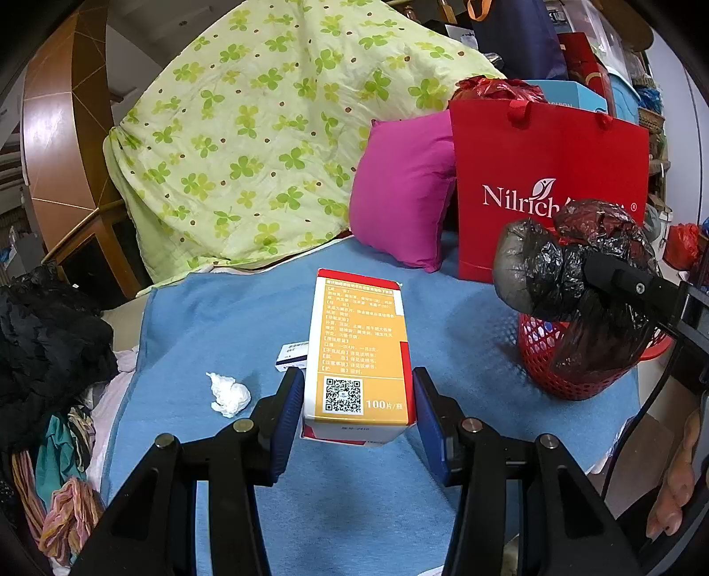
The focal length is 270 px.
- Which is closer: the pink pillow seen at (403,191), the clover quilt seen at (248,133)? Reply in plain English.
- Comparing the pink pillow seen at (403,191) with the clover quilt seen at (248,133), the nearer to the camera is the pink pillow.
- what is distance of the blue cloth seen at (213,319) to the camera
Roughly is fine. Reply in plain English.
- The distance from the camera to the blue cloth seen at (213,319) is 61cm.
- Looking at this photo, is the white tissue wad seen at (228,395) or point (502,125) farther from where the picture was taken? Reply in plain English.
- Ranking the white tissue wad seen at (228,395) and point (502,125) by depth, the farther comes out as the white tissue wad seen at (228,395).
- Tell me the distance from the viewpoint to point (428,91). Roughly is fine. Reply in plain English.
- The camera depth at point (428,91) is 52cm.
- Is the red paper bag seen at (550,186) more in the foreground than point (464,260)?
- yep
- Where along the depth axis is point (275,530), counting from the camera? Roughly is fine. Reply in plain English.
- Relative to the camera, point (275,530) sits at a depth of 20cm.
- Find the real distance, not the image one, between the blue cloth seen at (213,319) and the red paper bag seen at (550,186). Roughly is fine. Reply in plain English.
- The blue cloth seen at (213,319) and the red paper bag seen at (550,186) are 73cm apart.
